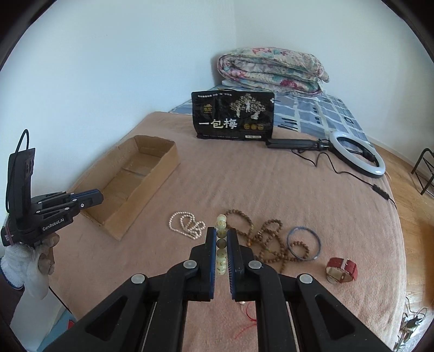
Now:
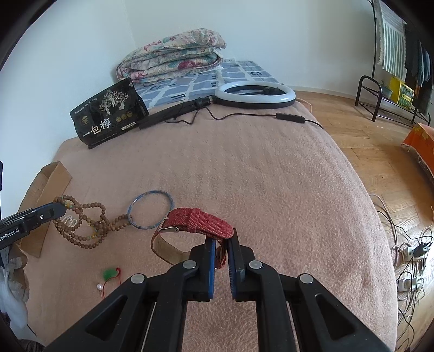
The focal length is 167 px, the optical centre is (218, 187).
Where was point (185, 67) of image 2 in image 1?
[287, 86]
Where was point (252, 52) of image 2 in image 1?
[342, 91]
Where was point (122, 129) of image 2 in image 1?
[246, 136]
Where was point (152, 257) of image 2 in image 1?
hidden
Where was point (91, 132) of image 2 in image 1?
[210, 124]
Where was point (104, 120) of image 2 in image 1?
[229, 119]
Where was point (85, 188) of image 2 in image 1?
[209, 187]
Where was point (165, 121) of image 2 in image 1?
[291, 150]
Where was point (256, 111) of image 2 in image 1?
[361, 175]
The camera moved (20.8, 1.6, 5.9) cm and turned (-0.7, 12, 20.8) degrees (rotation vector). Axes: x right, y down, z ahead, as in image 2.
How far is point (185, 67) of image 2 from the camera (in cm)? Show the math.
In image 1: (287, 86)
Lens distortion: too large to triangulate
Depth ≈ 85.4 cm
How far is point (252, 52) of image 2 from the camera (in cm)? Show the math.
In image 1: (342, 91)
Lens distortion: too large to triangulate
Depth ≈ 110.1 cm
